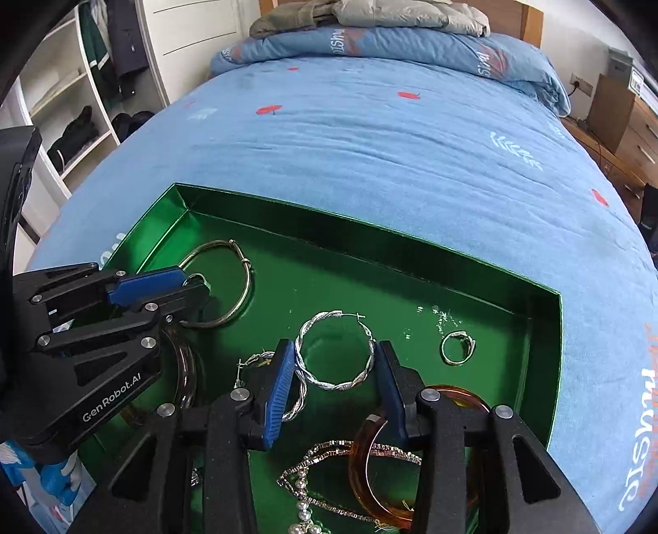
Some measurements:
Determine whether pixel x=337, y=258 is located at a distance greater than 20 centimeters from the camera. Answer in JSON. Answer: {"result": false}
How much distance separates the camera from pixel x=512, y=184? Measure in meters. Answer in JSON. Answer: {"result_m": 0.218}
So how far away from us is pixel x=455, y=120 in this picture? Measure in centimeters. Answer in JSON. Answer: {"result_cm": 30.6}
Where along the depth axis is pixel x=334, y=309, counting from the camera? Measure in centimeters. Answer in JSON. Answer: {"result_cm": 14.4}
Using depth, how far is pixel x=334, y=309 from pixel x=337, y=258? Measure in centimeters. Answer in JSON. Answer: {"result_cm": 3.4}
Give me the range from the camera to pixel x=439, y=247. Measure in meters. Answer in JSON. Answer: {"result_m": 0.128}
